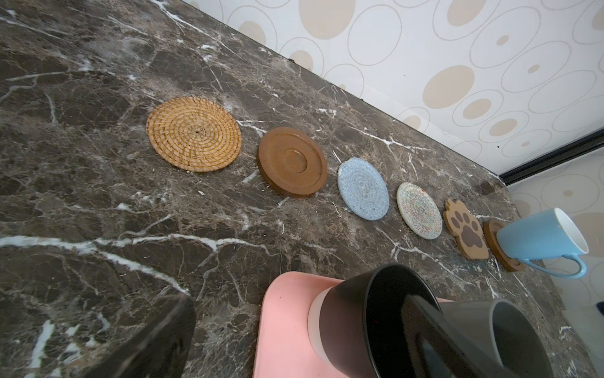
Give the two-axis move, ignoring depth, that centers the gripper on the rattan disc seen at (x=193, y=133).
1. right 13 centimetres; up 3 centimetres
2. left 13 centimetres; down 3 centimetres
3. left 13 centimetres; up 3 centimetres
4. right 13 centimetres; down 3 centimetres
Answer: 3. left 13 centimetres; up 3 centimetres
wrist cam: the black mug seen at (x=355, y=322) above or below the jaws' center line, how far
1. up 6 centimetres
2. down 6 centimetres
Answer: 2. down 6 centimetres
Estimate the distance from the fingertips to the blue round seen at (x=363, y=191).
1. 15 centimetres
2. 28 centimetres
3. 100 centimetres
4. 53 centimetres
Answer: 2. 28 centimetres
which way to nudge the arm for the black mug seen at (x=355, y=322), left or right
1. right
2. left
Answer: 1. right
